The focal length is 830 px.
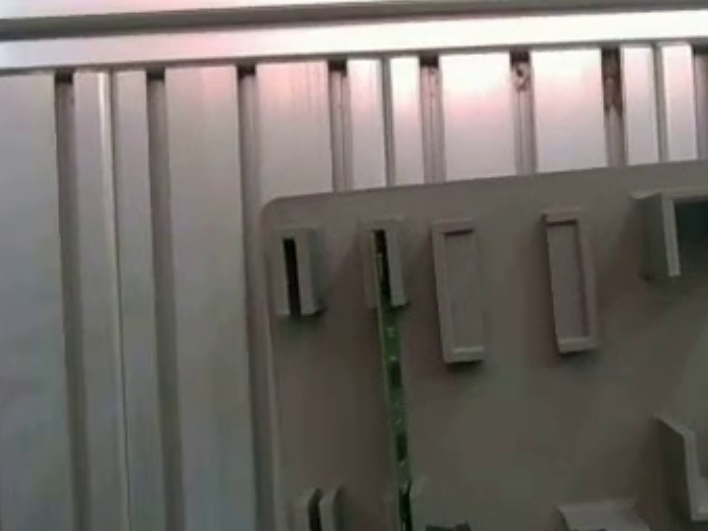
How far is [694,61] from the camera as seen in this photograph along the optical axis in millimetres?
346

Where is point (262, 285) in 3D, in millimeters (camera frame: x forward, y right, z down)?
(367, -39, 8)

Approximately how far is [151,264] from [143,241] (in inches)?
0.42

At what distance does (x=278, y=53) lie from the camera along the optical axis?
0.364 meters

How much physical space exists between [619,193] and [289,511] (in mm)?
193

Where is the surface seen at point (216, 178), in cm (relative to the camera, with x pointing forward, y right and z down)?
(36.9, -5.9, -3.8)

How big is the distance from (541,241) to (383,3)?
12.4 cm

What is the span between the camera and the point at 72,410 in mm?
378

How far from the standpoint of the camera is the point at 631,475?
1.113 ft

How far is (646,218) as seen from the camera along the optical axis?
32.7cm

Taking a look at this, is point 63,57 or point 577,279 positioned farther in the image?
point 63,57

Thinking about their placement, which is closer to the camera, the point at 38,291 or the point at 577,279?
the point at 577,279

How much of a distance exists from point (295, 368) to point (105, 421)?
87mm

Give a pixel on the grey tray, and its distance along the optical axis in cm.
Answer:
(633,402), 33.9 cm

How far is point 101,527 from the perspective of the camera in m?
0.376

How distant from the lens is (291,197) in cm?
35.7

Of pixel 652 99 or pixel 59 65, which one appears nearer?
pixel 652 99

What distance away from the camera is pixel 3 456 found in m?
0.380
